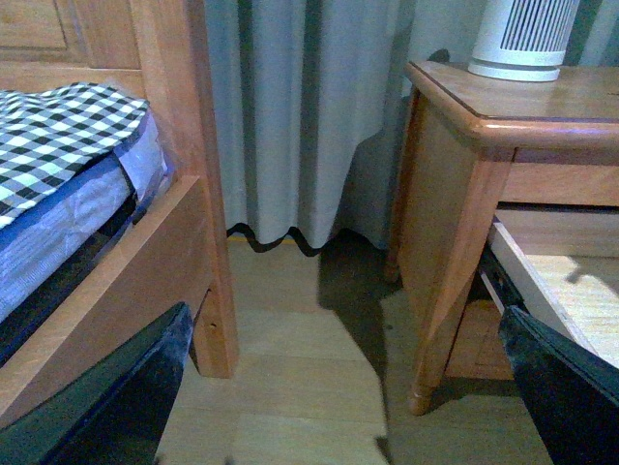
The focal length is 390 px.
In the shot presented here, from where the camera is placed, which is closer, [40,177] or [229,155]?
[40,177]

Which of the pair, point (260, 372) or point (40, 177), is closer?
point (40, 177)

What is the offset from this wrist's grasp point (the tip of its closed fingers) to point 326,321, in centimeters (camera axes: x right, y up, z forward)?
(2.7, -14.9, 69.4)

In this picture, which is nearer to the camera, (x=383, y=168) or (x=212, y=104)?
(x=212, y=104)

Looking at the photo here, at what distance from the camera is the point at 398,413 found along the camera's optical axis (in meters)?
0.626

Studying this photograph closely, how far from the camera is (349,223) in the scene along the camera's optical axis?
39.92 inches

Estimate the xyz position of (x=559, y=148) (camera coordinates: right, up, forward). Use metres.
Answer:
(0.249, 0.089, 0.381)

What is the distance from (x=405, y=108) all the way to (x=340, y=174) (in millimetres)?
201

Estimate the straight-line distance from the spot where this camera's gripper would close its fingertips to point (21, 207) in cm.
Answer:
23.9

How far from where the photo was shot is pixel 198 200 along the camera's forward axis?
1.579ft

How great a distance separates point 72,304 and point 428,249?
0.444m

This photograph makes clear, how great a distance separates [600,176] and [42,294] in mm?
512

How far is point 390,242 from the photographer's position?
0.843 m

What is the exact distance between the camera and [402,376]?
0.686m

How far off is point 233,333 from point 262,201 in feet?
1.169

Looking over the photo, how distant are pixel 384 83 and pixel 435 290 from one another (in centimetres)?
49.0

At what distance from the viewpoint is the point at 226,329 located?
2.077ft

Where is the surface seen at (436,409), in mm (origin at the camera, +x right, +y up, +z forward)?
(210, -281, 631)

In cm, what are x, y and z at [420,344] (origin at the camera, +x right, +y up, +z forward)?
(16.6, -15.9, 57.7)

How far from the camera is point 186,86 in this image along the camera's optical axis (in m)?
0.415

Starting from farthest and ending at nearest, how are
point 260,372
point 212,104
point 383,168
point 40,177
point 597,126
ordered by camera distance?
point 383,168
point 260,372
point 212,104
point 597,126
point 40,177

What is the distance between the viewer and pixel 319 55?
29.62 inches

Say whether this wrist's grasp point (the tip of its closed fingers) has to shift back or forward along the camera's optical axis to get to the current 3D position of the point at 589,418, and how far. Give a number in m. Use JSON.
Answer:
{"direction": "back", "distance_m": 0.029}

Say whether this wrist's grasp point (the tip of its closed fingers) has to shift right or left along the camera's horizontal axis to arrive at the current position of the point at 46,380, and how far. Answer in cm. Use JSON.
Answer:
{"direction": "left", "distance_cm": 16.5}

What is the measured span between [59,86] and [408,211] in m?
0.563

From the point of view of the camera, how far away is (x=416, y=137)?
69.5cm

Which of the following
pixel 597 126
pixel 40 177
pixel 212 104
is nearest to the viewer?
pixel 40 177
